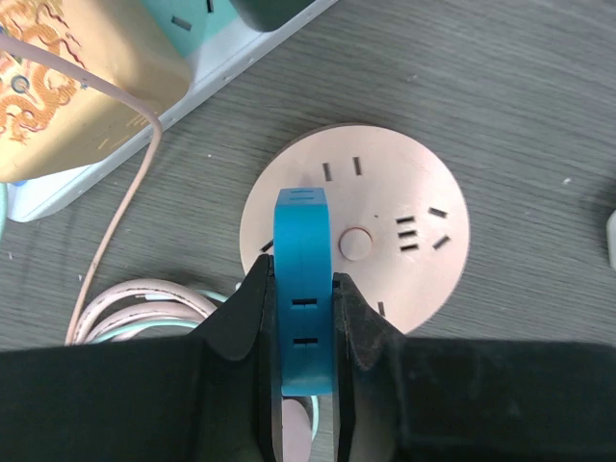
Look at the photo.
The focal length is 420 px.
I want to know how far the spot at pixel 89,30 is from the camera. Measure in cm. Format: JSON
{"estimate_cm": 10.3}
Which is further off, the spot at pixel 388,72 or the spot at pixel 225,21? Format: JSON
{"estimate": "spot at pixel 388,72"}
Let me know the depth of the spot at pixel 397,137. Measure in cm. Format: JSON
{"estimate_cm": 16.9}
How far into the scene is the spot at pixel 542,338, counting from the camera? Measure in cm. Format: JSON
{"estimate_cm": 22.8}
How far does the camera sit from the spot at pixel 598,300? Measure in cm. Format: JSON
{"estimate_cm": 22.0}
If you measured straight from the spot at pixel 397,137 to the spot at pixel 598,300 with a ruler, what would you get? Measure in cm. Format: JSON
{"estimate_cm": 15.2}
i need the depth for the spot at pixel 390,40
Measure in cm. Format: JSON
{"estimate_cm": 18.5}
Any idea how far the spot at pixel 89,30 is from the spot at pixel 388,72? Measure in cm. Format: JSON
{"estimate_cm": 12.7}
